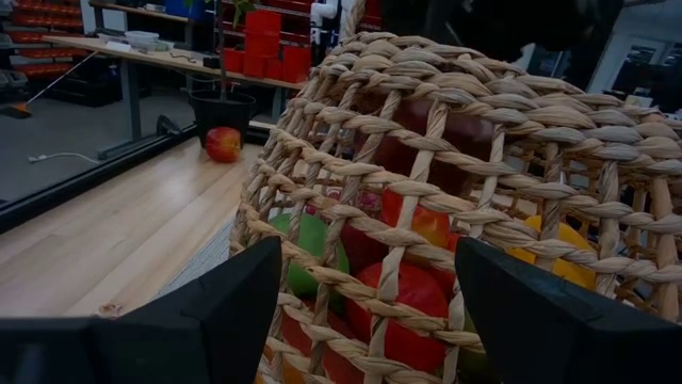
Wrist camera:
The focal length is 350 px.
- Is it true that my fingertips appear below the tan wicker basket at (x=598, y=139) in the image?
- Yes.
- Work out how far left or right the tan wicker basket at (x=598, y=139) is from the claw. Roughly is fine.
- Right 97 mm.
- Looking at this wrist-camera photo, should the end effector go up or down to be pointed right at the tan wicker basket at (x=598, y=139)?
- Up.
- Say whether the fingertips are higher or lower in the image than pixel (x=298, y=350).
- Higher.
